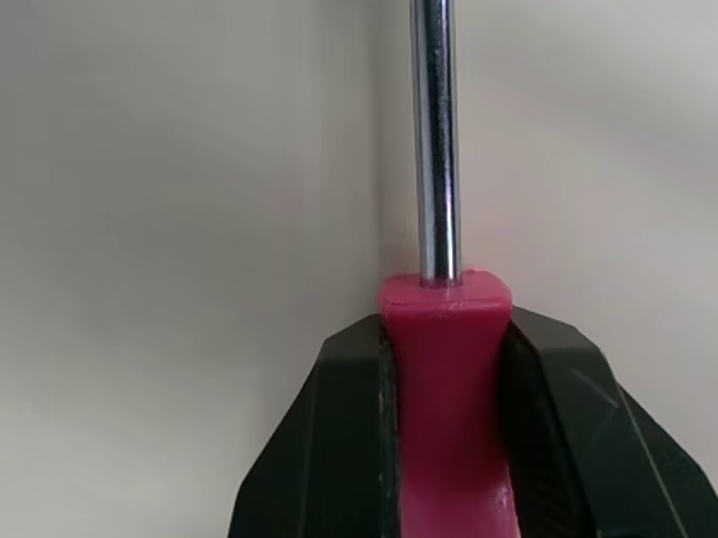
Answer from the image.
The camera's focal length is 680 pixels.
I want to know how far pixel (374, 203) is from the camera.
4.0 in
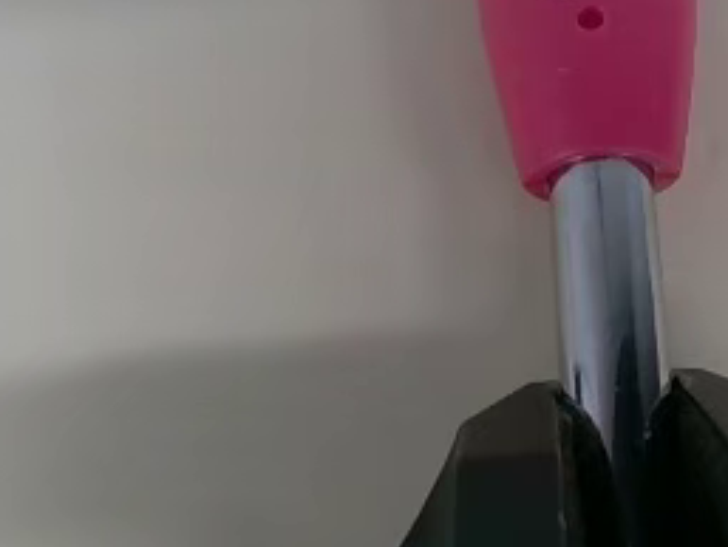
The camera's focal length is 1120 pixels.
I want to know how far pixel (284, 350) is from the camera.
4.7 in
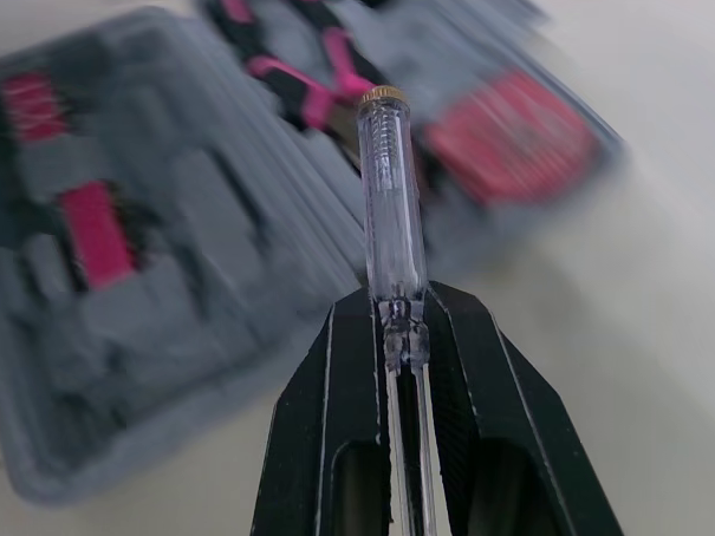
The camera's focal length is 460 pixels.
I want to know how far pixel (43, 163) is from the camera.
7.7 in
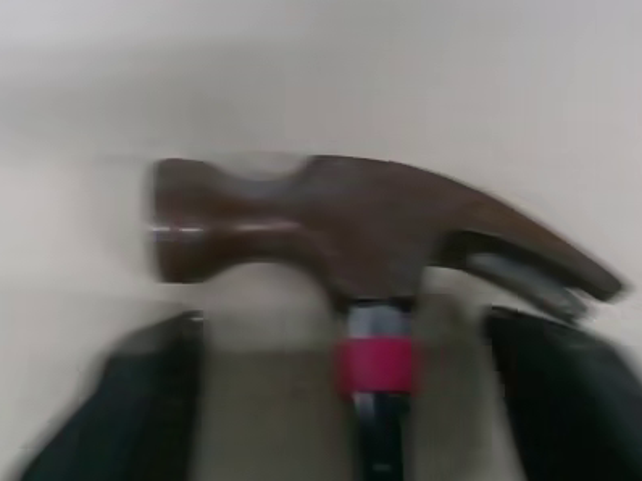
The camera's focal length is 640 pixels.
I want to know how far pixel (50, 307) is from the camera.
4.1 in
